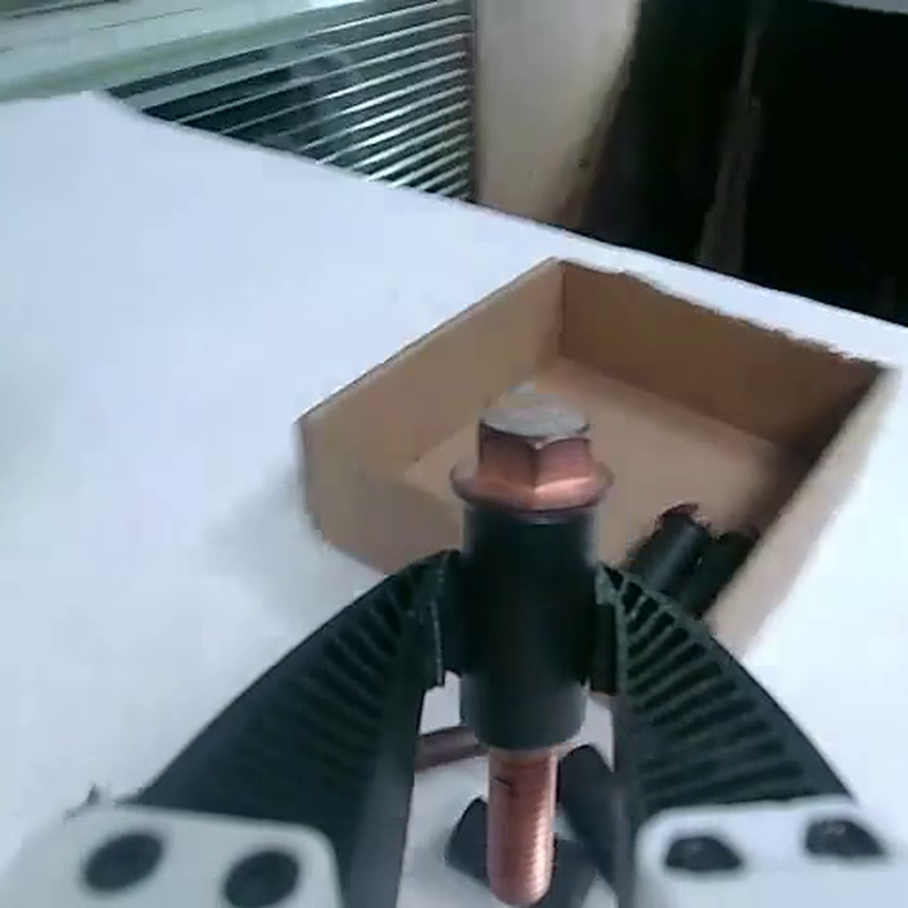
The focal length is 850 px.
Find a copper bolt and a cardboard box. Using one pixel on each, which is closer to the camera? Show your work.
Copper bolt: pixel (521, 776), depth ≈ 13.6 cm
Cardboard box: pixel (717, 411), depth ≈ 36.9 cm
Depths: 13.6 < 36.9
Closer to the camera: copper bolt
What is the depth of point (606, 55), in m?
1.20
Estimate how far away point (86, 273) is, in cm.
48.1
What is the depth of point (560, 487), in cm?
11.8
